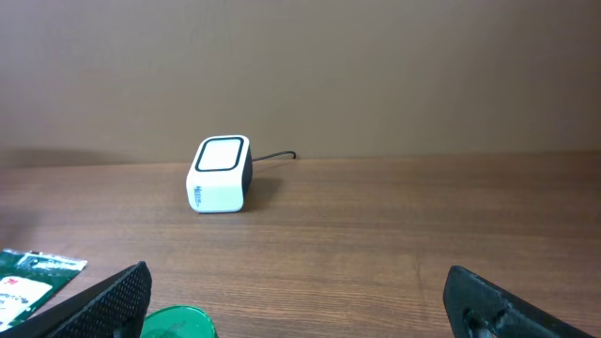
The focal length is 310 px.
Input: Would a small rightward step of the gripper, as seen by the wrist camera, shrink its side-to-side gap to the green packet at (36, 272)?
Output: no
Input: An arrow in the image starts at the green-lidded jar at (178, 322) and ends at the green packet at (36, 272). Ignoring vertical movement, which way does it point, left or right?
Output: left
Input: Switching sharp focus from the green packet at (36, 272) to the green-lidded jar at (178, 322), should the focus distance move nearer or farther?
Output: nearer
